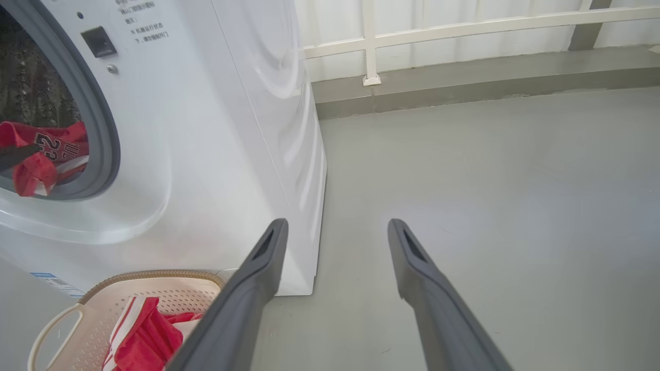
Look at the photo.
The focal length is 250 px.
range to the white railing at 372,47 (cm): 96.7
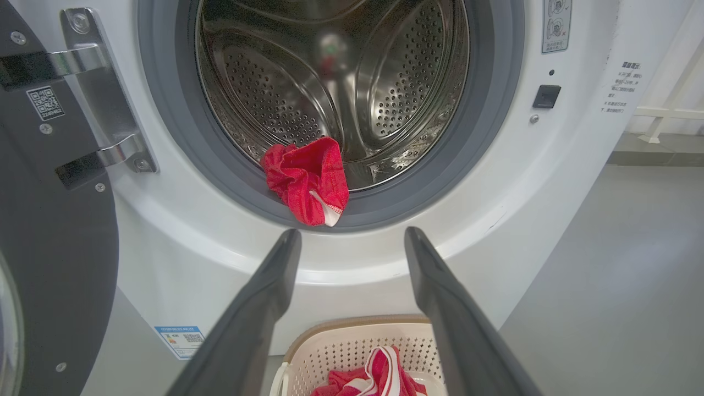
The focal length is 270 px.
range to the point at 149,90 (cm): 21.5
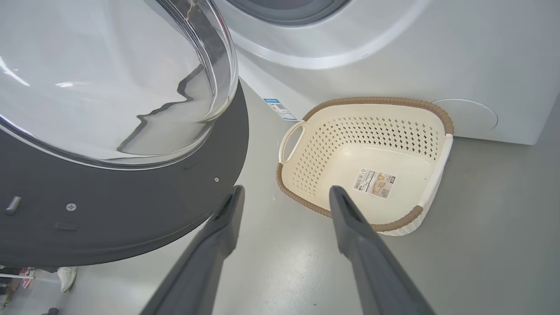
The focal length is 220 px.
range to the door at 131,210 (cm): 21.2
